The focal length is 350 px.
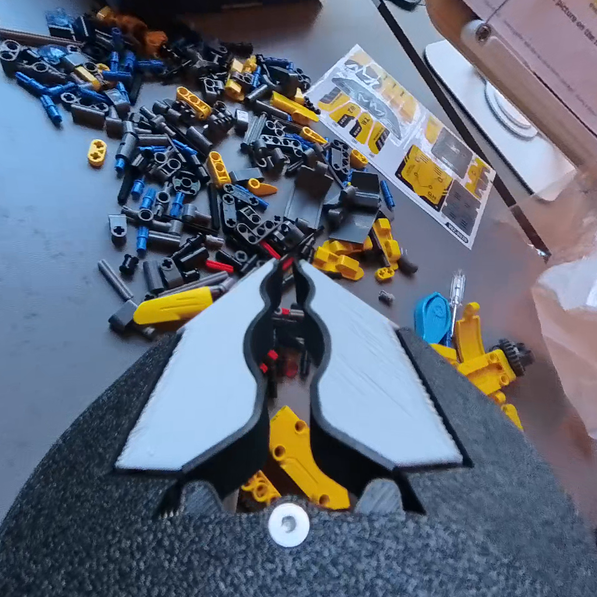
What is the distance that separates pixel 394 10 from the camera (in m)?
0.409

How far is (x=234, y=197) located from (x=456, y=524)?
0.196 m

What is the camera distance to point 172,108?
0.716 ft

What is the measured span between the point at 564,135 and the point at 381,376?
34.8cm

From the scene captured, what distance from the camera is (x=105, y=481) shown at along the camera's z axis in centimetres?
6.0

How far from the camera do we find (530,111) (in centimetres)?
31.0

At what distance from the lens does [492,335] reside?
280mm

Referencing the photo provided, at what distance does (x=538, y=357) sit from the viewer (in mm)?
293

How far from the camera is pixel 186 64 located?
23.2 centimetres

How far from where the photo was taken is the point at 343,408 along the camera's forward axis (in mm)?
75

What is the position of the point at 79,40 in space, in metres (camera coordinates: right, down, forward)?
(-0.132, -0.155, 0.210)

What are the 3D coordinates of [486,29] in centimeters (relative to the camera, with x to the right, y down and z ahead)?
(15.1, -21.7, 28.8)

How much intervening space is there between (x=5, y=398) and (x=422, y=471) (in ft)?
0.523

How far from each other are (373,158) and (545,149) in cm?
28.6

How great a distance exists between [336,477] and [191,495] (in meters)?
0.031

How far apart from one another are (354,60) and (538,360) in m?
0.314

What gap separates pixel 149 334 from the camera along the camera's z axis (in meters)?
0.168

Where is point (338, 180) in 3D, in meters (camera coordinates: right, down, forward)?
(0.028, -0.086, 0.255)
